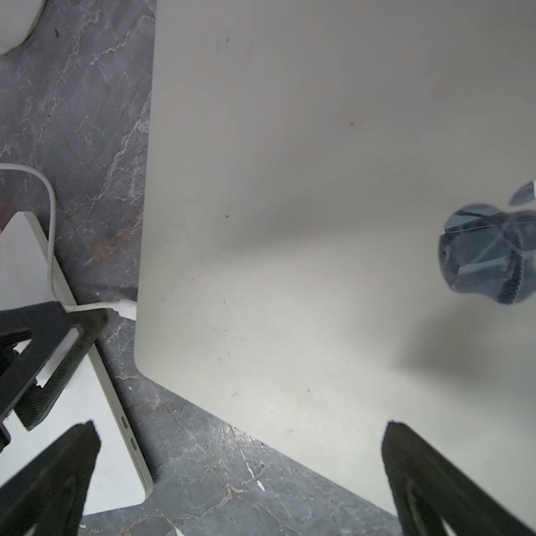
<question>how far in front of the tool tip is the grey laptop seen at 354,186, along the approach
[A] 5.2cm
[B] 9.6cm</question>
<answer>[A] 5.2cm</answer>
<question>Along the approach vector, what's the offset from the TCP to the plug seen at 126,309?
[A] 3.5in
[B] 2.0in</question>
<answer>[A] 3.5in</answer>
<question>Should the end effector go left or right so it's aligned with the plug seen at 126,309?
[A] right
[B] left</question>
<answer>[B] left</answer>
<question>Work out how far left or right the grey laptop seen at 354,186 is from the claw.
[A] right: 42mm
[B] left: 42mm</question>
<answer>[A] right: 42mm</answer>
